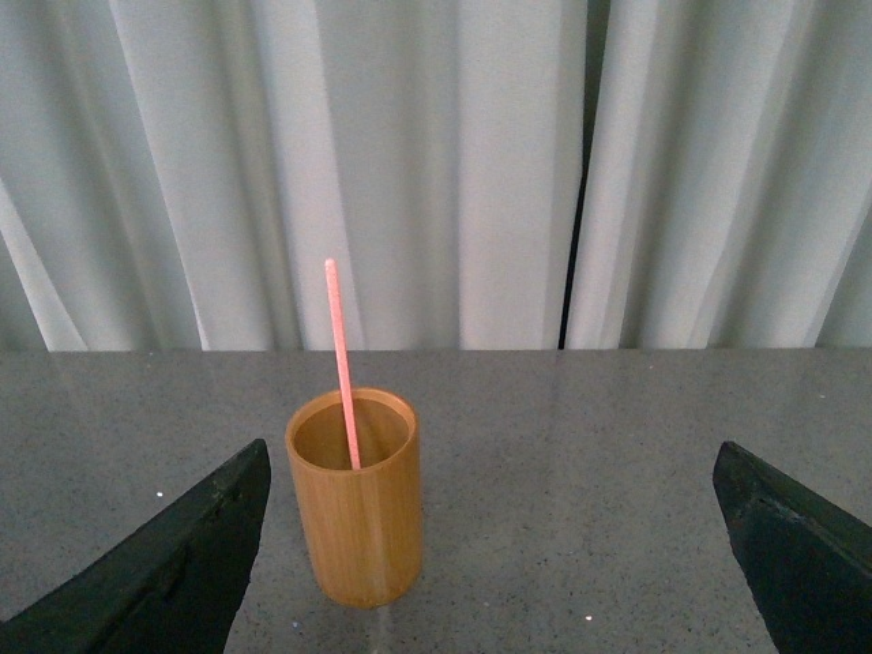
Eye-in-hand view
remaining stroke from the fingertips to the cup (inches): 6
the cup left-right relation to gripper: left
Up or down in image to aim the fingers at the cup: down
